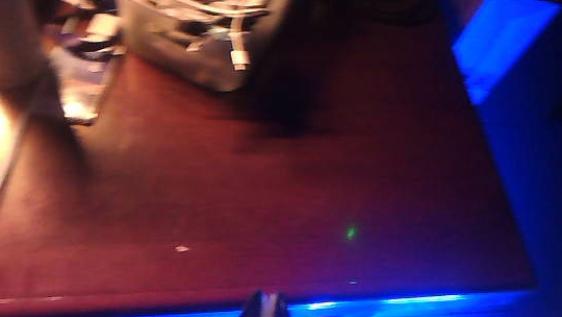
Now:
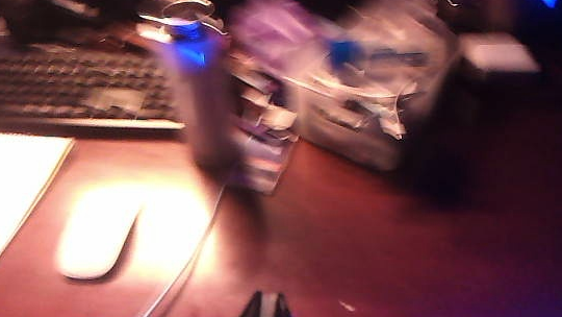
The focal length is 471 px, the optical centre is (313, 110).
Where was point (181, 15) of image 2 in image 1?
out of view
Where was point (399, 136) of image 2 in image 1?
[241, 65]
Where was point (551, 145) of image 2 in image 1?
[390, 63]
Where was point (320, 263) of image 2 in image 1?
[150, 203]
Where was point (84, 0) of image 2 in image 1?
out of view
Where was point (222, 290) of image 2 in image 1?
[32, 244]
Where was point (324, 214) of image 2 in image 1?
[156, 145]
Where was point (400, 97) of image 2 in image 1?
[243, 15]
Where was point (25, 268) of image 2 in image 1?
out of view
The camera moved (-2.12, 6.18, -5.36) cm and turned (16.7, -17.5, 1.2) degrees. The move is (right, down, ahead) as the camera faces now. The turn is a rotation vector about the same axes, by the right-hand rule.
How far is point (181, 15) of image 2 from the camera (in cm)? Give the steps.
Match in image 1: out of view, so can't triangulate
Depth by eye ≈ 49.3 cm
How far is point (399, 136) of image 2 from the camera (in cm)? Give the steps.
Match in image 1: (241, 65)
Lens distortion: small
Corrected for the turn = (241, 65) rotated by (-16.7, 17.5, -1.2) degrees = (388, 205)
Parallax in y = 205 - 136 = 69 px
Pixels from centre = 205 - 110 = 95 px
Depth = (focal length * move down - pixels from centre * move ahead) / parallax = (471 * 6.18 - 95 * (-5.36)) / 69 = (2910.78 - (-509.2)) / 69 = 3419.98 / 69 = 49.6 cm
